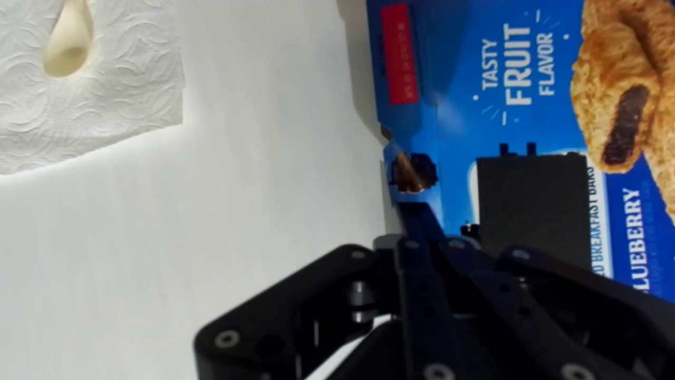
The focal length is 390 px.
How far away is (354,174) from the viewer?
0.241 metres

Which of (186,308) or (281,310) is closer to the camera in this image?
(281,310)

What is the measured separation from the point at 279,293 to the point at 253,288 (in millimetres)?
160

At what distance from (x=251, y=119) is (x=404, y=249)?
6.58 inches

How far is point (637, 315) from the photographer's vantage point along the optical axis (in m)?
0.094

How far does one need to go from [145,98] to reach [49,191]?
4.02 inches

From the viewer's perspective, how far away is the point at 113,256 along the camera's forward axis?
27.2 centimetres

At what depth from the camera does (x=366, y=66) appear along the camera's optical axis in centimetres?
24.2

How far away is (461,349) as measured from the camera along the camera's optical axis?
3.31 inches

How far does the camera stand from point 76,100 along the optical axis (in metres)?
0.283

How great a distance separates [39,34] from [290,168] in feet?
0.732

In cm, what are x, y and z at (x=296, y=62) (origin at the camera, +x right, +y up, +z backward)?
(-2.9, 8.4, -25.1)

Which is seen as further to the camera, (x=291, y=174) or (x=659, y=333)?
(x=291, y=174)

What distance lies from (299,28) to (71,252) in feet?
0.741

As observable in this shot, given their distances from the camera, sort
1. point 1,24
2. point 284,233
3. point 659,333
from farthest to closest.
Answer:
point 1,24 > point 284,233 > point 659,333

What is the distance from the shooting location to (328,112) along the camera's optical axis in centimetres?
24.6

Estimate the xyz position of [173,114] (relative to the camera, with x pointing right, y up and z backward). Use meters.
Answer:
(-0.115, 0.054, -0.266)

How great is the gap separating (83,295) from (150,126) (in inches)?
5.11

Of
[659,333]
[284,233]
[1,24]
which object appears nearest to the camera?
[659,333]

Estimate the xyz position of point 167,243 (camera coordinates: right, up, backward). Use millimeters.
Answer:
(-118, -35, -265)

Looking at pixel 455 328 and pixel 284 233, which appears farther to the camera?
pixel 284 233

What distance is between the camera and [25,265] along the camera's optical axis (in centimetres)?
28.6

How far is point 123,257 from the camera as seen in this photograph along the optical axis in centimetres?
27.1
